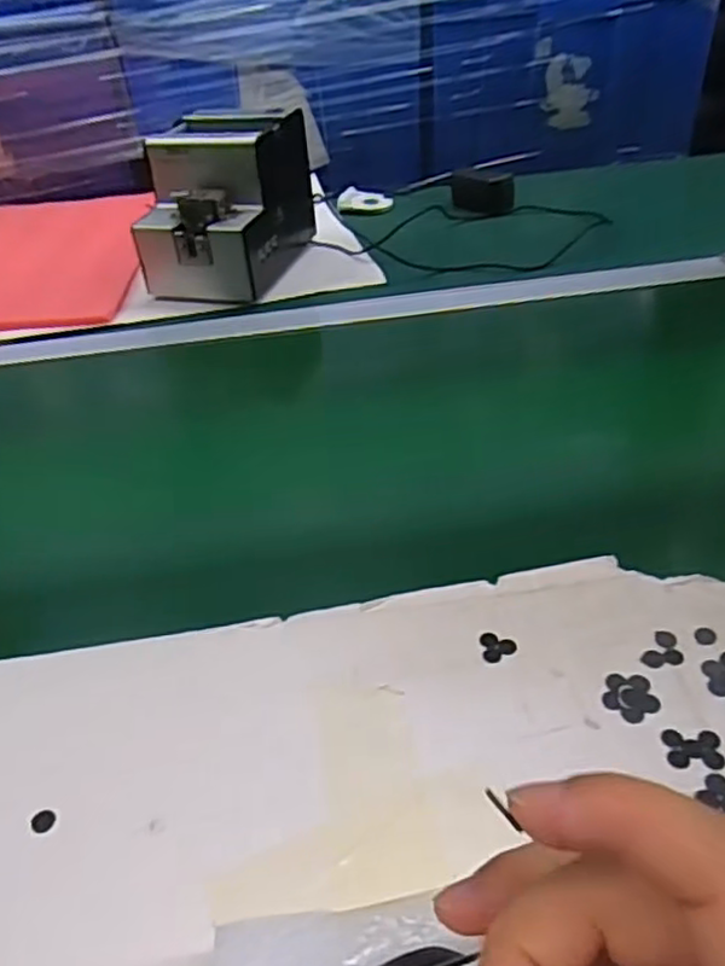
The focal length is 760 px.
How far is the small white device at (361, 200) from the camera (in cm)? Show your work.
Opposite edges: (336, 199), (394, 202)
True size ≈ 7.6 cm
Size in the image = √((394 - 336)² + (202 - 199)²) = 58 px
Depth = focal length · true size / size in the image = 760 · 7.6 / 58 = 99.6 cm
